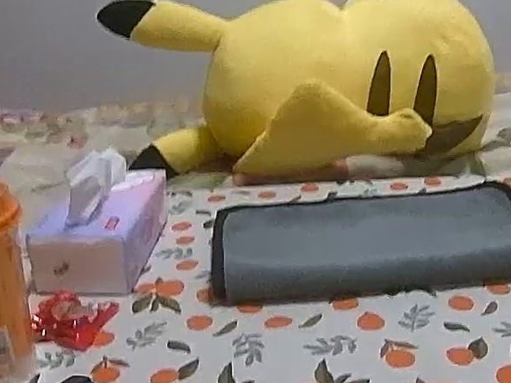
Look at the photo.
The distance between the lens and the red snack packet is 47.5 cm.
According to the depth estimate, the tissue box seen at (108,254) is 51.5 cm from the camera.
